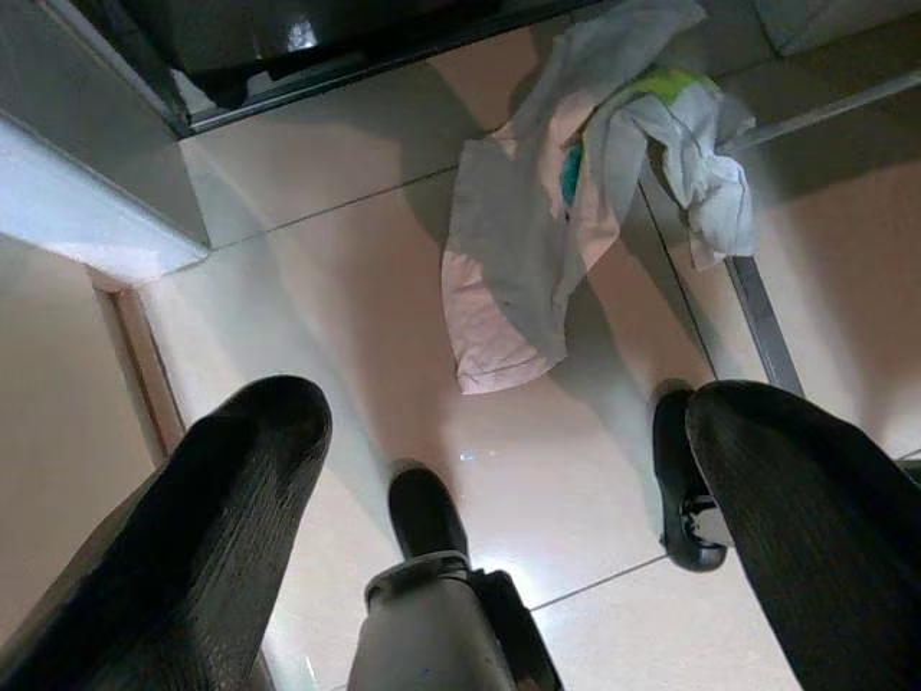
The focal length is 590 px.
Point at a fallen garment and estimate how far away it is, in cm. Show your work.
Pixel: (534, 216)
Edge pixels: (442, 267), (732, 99)
Apparent size = √((732 − 442)² + (267 − 99)²) = 335 px
True size ≈ 34.9 cm
Distance = focal length × true size / apparent size = 590 × 34.9 / 335 = 61.5 cm
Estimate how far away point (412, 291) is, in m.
0.634
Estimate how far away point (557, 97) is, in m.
0.613
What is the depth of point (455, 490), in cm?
63.5
